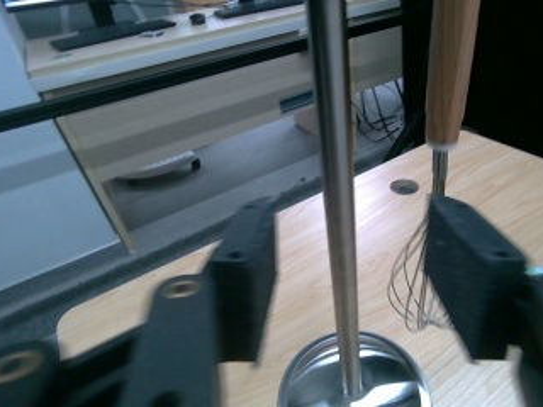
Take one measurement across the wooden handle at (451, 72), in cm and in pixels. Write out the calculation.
Physical size ≈ 1.8 cm
Opposite edges: (429, 70), (469, 75)
Size in pixels = √((469 - 429)² + (75 - 70)²) = 40 px
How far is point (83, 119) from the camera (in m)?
1.227
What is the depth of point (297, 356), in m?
0.401
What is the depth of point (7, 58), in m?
1.028
